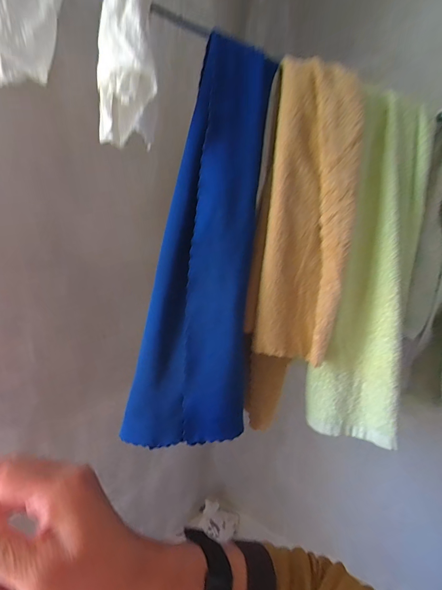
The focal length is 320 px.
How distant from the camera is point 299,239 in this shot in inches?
13.15

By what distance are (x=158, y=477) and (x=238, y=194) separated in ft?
2.294

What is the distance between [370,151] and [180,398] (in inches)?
13.29

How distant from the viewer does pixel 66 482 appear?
206mm

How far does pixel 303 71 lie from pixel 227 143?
0.110 meters

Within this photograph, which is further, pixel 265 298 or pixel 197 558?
pixel 265 298

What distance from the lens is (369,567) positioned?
0.764 m

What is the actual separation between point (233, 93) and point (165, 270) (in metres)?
0.180

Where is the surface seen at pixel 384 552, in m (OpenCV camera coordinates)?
(0.387, 0.610, 0.754)

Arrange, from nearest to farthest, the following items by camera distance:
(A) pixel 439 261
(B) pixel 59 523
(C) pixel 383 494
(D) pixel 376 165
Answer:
(B) pixel 59 523, (D) pixel 376 165, (A) pixel 439 261, (C) pixel 383 494

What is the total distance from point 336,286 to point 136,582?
0.290m

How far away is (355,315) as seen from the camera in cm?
36.5

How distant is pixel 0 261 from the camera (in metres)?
0.366

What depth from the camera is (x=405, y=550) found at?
2.392 ft

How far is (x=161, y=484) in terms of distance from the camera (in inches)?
29.89

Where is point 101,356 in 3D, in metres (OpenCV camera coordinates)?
(-0.200, 0.102, 0.532)

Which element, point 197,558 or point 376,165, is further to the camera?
point 376,165

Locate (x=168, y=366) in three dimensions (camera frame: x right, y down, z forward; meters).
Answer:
(-0.054, 0.072, 0.325)

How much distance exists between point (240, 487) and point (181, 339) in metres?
0.819

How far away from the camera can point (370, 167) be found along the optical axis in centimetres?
35.2

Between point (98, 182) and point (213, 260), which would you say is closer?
point (213, 260)

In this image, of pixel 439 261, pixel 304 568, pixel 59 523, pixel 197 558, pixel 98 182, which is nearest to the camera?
pixel 59 523

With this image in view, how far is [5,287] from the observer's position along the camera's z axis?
14.84 inches
